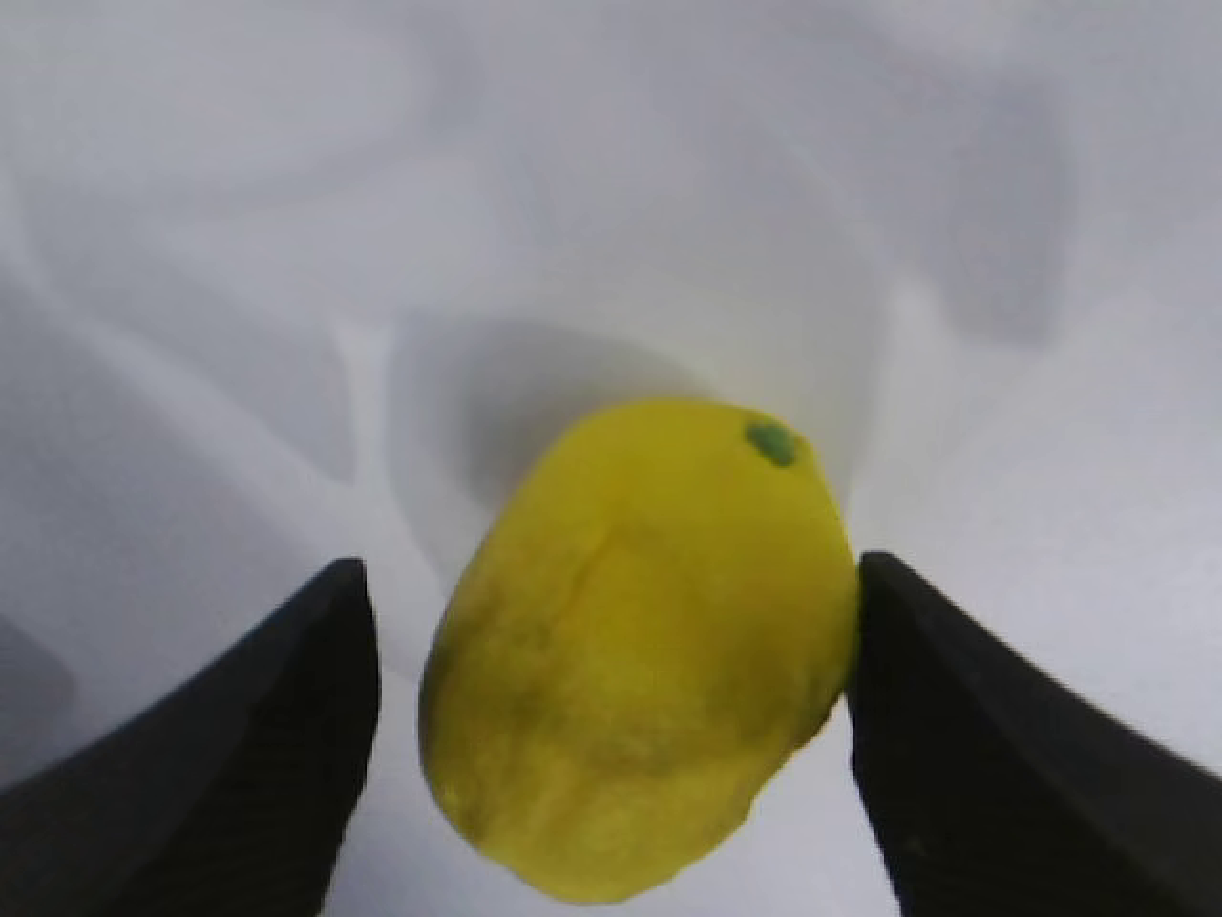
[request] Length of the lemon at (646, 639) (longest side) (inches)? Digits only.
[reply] 2.4
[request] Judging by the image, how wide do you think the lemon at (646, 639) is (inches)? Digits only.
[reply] 1.7
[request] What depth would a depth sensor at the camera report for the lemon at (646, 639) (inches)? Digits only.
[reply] 3.8
